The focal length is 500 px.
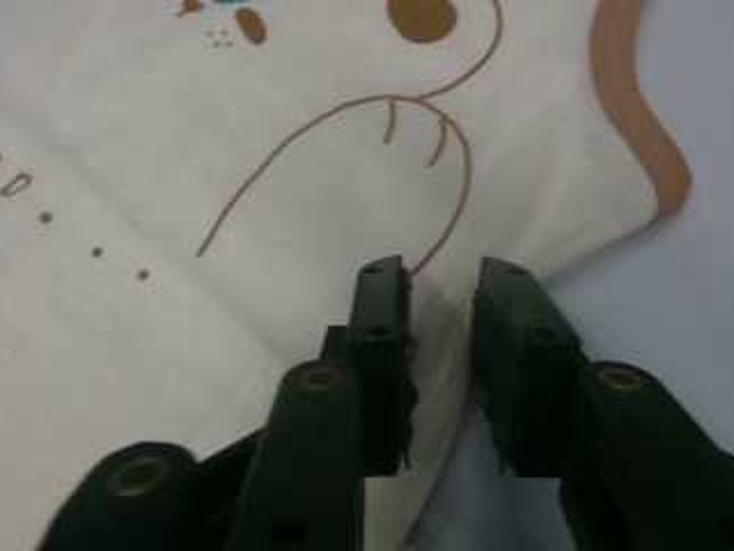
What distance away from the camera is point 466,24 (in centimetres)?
14.1

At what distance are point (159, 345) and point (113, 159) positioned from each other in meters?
0.052

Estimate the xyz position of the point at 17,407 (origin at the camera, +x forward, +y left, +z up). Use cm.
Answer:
(10.7, 7.2, -2.7)

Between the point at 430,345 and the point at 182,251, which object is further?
the point at 182,251

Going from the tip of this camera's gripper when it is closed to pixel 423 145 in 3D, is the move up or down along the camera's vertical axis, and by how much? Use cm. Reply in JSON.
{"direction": "up", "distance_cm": 3.9}

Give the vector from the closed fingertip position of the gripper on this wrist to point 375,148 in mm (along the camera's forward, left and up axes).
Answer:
(15, 12, 39)

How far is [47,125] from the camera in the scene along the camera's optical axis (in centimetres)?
13.4

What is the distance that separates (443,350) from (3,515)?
0.297 feet

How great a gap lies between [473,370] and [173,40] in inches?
4.90

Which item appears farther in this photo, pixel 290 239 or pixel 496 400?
pixel 290 239

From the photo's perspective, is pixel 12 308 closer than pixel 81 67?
Yes

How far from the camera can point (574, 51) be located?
0.445ft

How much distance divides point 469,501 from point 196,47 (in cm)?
13.6

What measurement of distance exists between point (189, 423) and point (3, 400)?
41mm

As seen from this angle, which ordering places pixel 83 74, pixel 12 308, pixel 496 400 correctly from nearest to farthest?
pixel 496 400 < pixel 12 308 < pixel 83 74

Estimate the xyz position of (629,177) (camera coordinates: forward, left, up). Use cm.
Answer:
(12.0, -6.5, 2.4)

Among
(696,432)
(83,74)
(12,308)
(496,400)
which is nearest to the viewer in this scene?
(696,432)

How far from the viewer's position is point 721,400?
0.330ft

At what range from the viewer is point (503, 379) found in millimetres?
76

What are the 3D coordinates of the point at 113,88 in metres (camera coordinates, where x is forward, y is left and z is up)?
(0.138, 0.068, 0.051)

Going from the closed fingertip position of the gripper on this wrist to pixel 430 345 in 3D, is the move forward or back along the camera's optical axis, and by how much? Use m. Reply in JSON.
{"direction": "back", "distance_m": 0.020}

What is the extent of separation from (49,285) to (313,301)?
6.1cm

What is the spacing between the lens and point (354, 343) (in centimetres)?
7.2

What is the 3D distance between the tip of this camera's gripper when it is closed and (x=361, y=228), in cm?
2.5

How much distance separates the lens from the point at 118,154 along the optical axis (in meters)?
0.130

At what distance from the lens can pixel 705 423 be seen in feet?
0.325

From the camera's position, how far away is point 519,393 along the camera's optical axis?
0.234 ft
